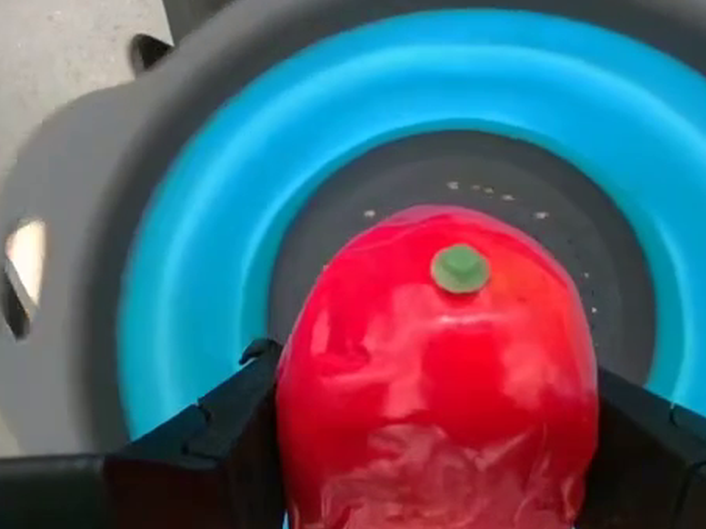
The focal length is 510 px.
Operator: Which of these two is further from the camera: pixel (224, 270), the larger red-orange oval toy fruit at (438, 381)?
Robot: From the camera's viewpoint, the farther of pixel (224, 270) and the larger red-orange oval toy fruit at (438, 381) is pixel (224, 270).
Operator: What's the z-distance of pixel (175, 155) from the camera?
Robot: Pixel (175, 155) has a depth from the camera of 0.124 m.
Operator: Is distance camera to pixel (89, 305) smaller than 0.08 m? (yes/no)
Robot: no
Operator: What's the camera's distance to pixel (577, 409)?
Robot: Pixel (577, 409) lies at roughly 0.072 m from the camera.
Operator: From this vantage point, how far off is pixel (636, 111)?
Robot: The depth of pixel (636, 111) is 0.117 m.
